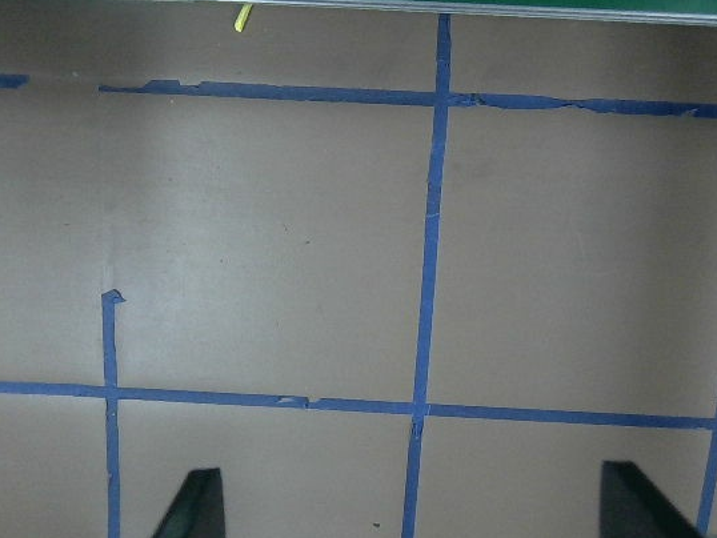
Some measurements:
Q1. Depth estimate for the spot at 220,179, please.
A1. about 18.3 inches

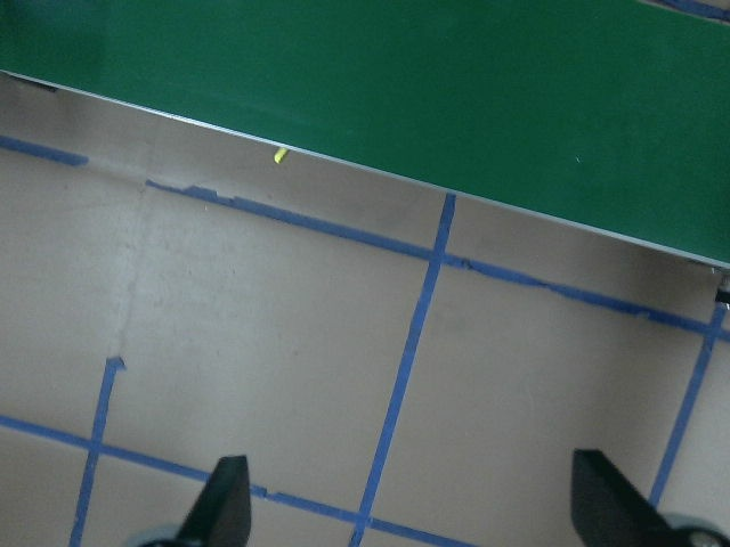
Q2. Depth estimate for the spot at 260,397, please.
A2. about 18.2 inches

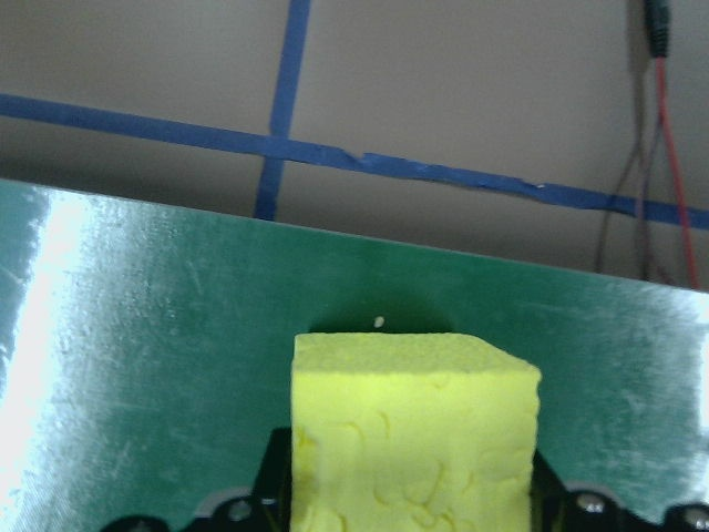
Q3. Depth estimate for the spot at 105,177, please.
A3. about 9.5 inches

